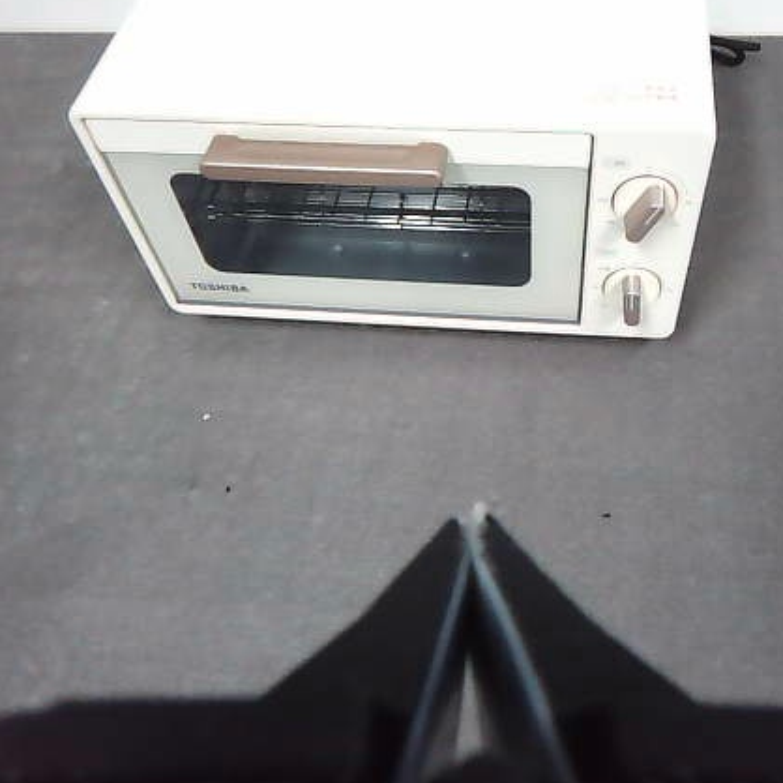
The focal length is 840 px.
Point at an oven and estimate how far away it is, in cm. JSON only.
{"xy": [405, 150], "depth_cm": 46.2}
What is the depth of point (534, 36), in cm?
49.6
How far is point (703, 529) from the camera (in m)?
0.53
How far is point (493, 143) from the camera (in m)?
0.46
